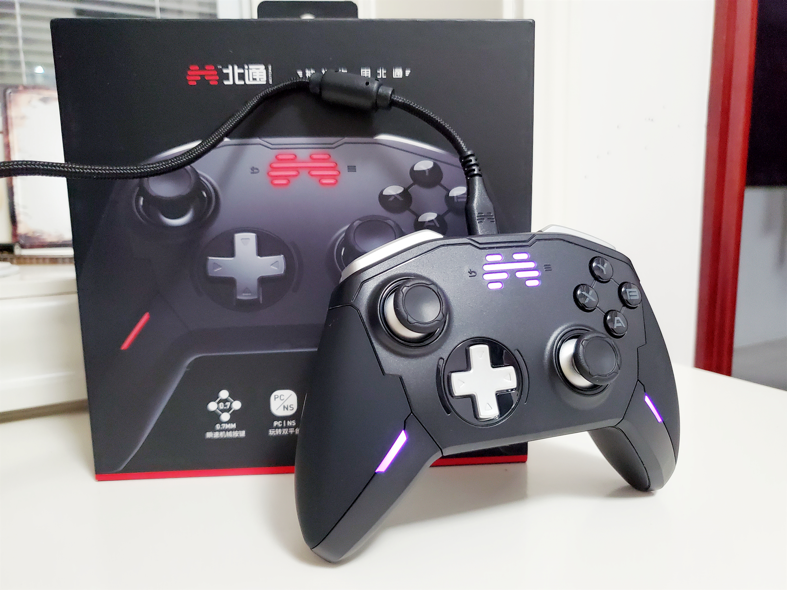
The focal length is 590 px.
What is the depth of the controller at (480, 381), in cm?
21.7
